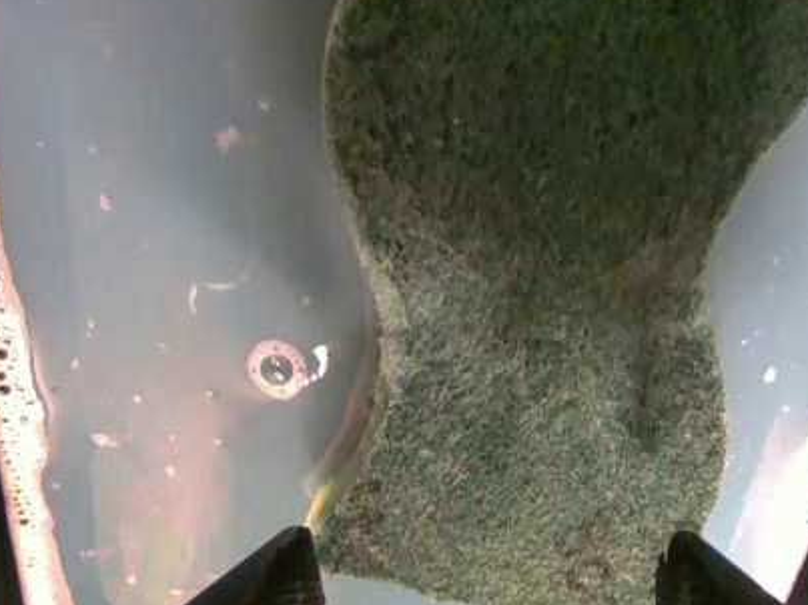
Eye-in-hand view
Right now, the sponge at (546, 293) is 4.2 centimetres from the gripper tips.
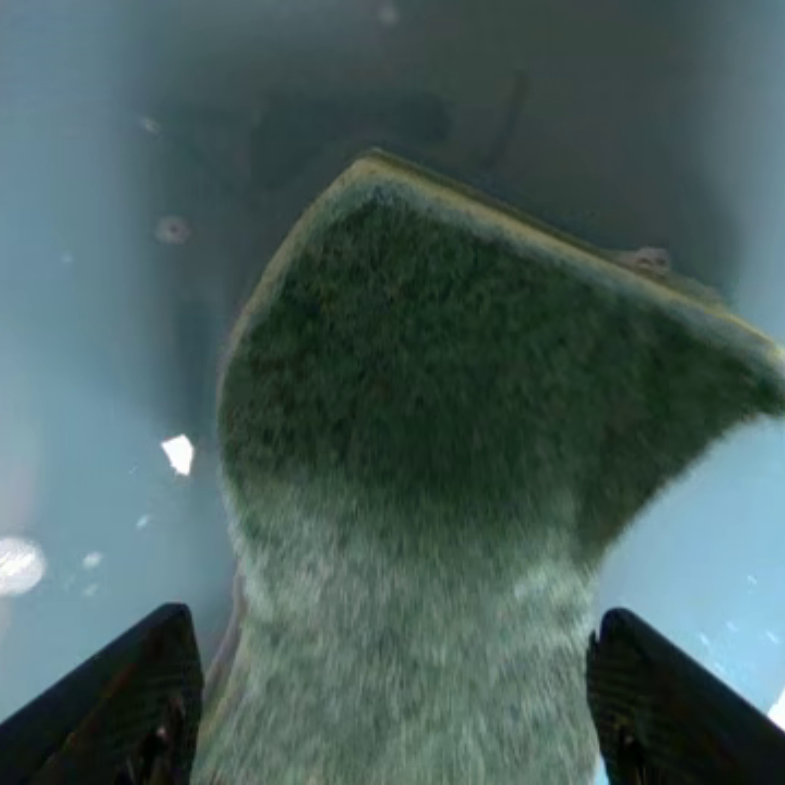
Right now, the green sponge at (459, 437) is 2.9 centimetres from the gripper tips.
